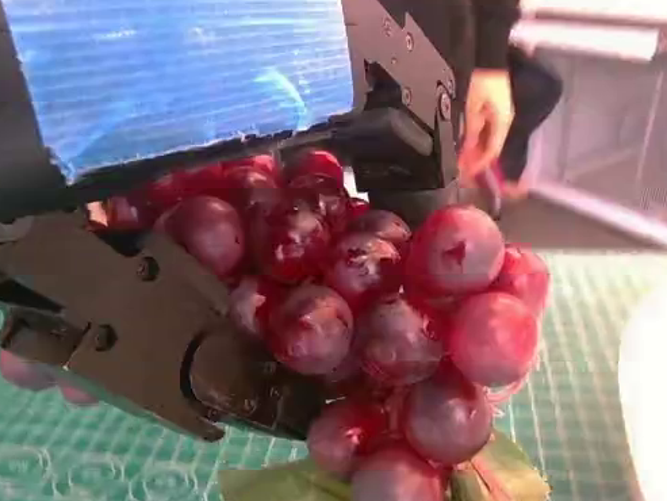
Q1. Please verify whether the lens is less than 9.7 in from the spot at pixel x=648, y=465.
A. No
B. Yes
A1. B

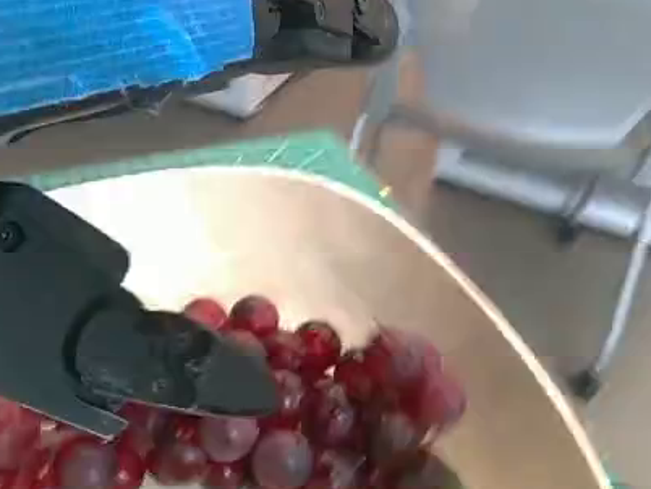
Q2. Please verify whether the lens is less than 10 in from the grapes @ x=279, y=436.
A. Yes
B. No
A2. A

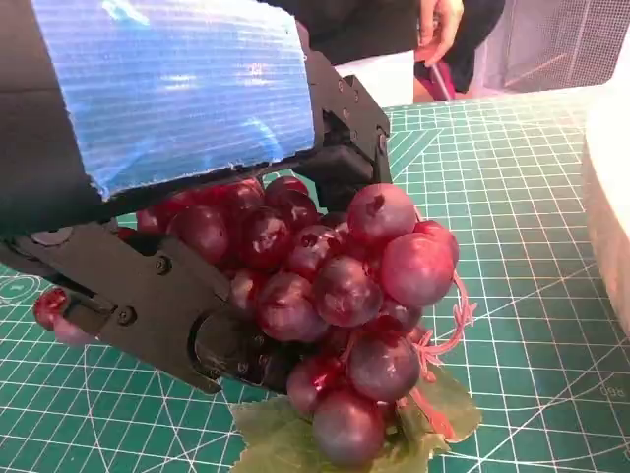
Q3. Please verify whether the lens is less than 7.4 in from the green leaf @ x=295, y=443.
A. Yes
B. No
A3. A

